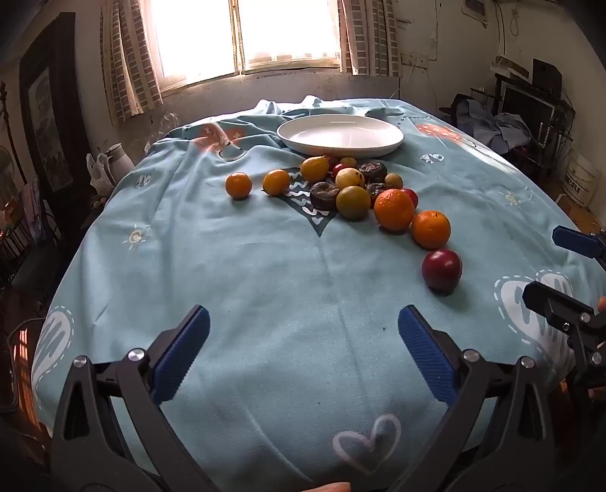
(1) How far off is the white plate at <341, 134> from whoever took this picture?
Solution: About 47.1 cm.
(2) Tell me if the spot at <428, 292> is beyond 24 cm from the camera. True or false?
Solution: False.
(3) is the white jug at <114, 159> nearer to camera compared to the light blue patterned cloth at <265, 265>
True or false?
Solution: False.
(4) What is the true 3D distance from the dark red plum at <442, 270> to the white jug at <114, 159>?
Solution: About 119.3 cm.
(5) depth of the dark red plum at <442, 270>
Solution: About 16.9 cm.
